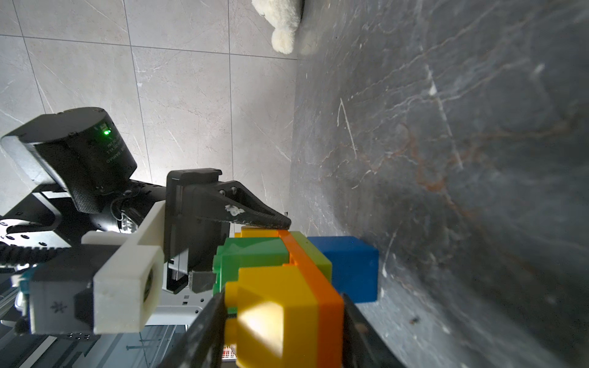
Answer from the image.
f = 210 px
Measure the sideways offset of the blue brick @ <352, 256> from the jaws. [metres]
About 0.043 m right.
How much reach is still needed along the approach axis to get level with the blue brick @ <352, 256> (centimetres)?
About 3.7 cm along the axis.
